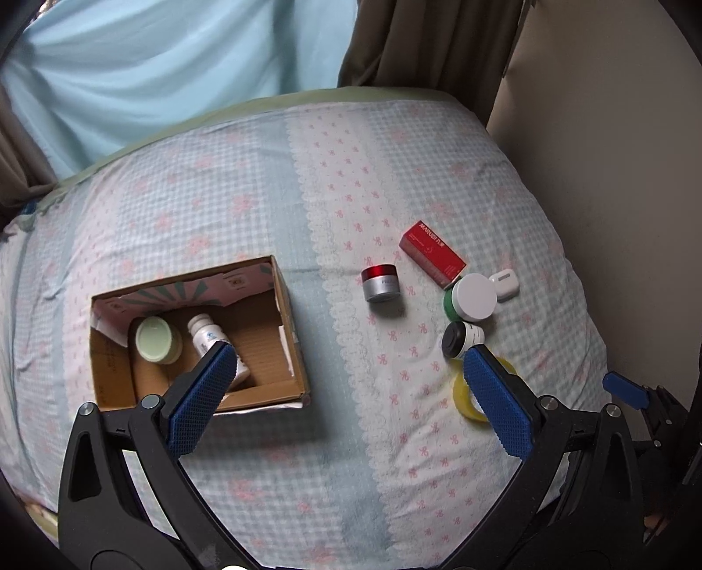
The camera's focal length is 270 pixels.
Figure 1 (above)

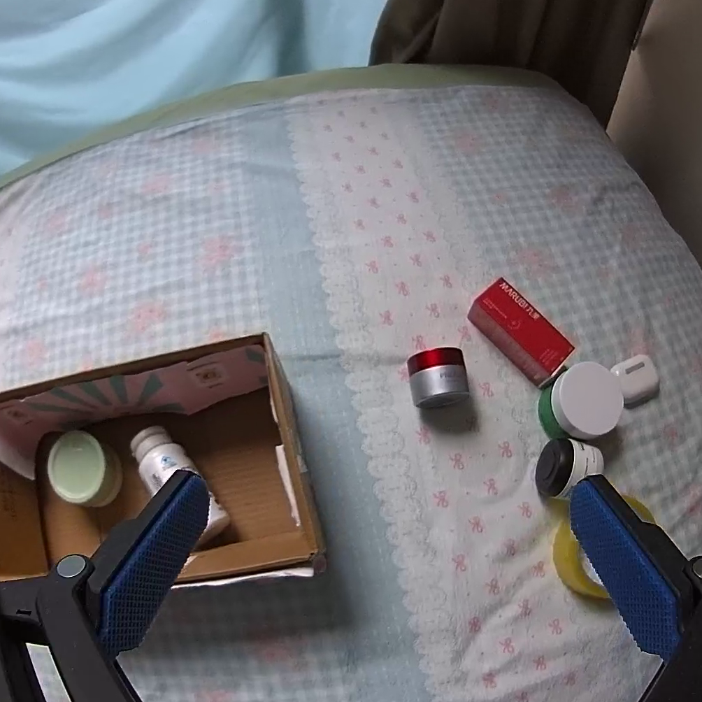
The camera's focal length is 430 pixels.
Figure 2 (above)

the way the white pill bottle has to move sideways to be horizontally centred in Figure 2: right.
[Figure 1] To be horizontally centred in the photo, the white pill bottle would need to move right.
